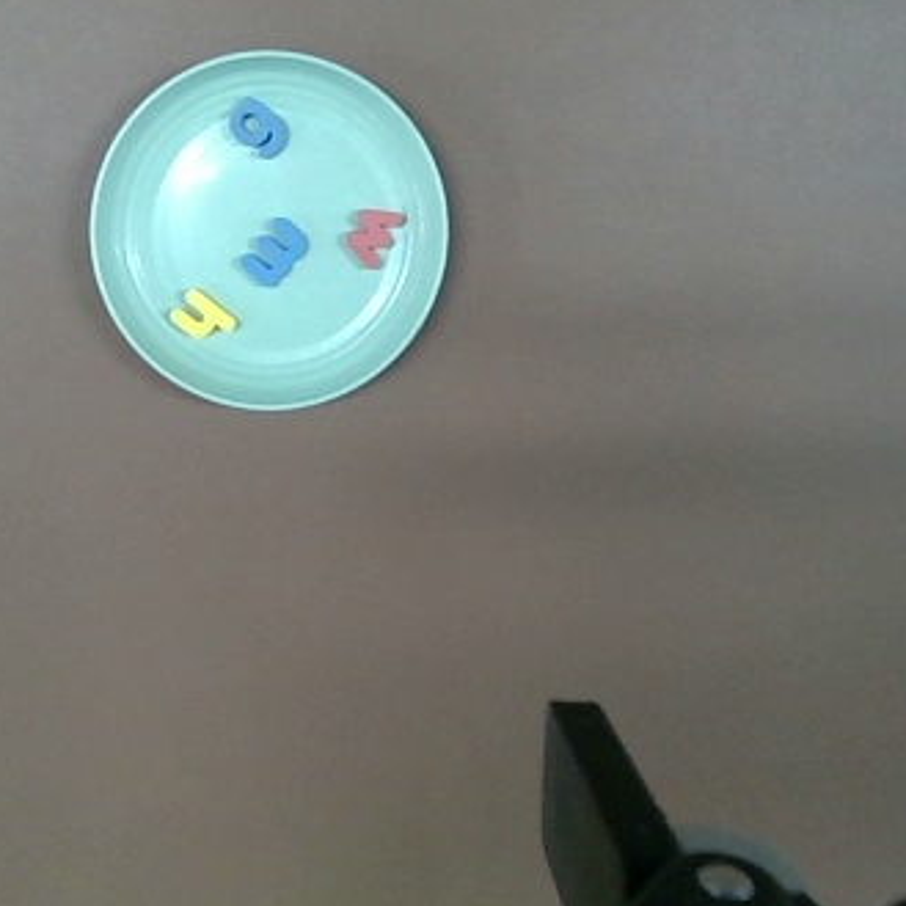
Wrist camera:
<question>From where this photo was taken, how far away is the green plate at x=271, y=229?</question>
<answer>61.5 cm</answer>
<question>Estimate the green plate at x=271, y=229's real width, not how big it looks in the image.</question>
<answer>19.9 cm</answer>
